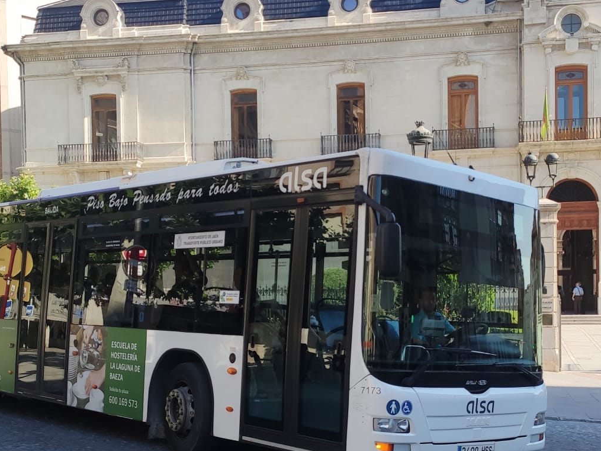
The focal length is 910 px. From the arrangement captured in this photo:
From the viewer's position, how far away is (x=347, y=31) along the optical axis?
3441 centimetres

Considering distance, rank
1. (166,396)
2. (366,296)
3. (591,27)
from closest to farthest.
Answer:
(366,296), (166,396), (591,27)

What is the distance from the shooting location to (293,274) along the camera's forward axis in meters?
7.74

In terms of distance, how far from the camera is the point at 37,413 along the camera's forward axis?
474 inches

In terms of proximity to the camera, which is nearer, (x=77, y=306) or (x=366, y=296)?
(x=366, y=296)

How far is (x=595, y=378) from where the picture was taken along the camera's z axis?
16872 millimetres

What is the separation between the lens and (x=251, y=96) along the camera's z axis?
117ft

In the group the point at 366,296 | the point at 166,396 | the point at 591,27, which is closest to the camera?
the point at 366,296

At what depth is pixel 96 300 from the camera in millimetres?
10232

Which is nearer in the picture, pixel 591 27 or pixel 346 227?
pixel 346 227

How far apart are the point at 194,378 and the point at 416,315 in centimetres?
257

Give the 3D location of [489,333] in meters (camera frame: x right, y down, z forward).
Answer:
(1.56, 0.89, 7.56)

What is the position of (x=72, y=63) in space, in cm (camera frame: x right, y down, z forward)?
(-912, -647, 3608)

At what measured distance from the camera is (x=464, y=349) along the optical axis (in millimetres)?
7356

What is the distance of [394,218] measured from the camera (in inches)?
275

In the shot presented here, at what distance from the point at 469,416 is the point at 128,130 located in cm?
2993

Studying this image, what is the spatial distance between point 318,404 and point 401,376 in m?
0.77

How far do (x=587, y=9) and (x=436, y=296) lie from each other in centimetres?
2860

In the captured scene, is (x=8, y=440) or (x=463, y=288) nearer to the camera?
(x=463, y=288)

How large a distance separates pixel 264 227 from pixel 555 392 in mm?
8561

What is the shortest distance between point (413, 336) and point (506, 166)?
2763cm

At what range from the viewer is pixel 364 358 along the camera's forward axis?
701 cm

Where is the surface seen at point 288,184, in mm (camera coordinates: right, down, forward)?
(-106, -364, 8005)
